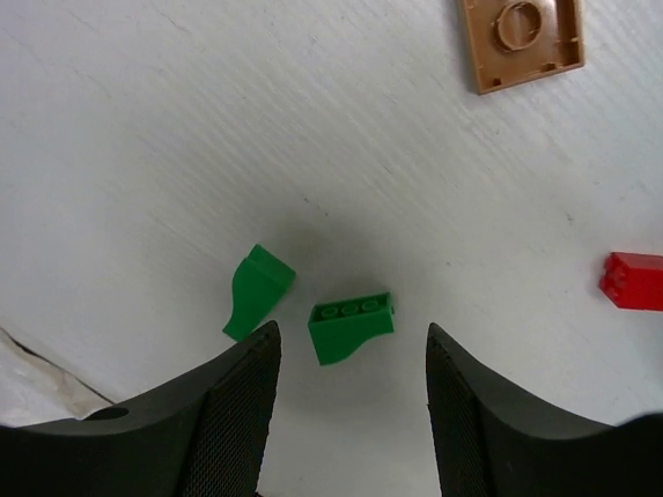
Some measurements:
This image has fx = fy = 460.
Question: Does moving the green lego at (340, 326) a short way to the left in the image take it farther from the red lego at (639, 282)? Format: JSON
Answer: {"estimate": "yes"}

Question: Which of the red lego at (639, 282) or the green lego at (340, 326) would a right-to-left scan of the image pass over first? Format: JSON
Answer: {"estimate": "the red lego"}

